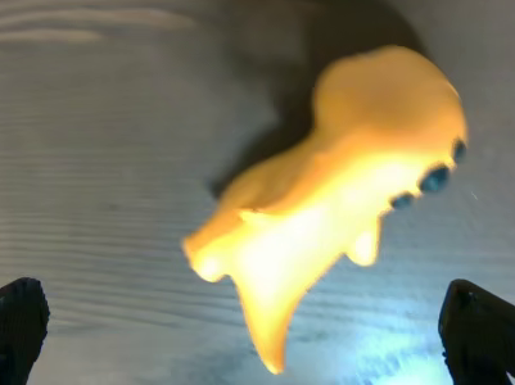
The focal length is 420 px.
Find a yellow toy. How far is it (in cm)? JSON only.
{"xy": [305, 204], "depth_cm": 16.1}
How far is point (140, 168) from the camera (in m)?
0.251
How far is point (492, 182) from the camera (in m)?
0.212
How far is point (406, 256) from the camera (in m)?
0.224
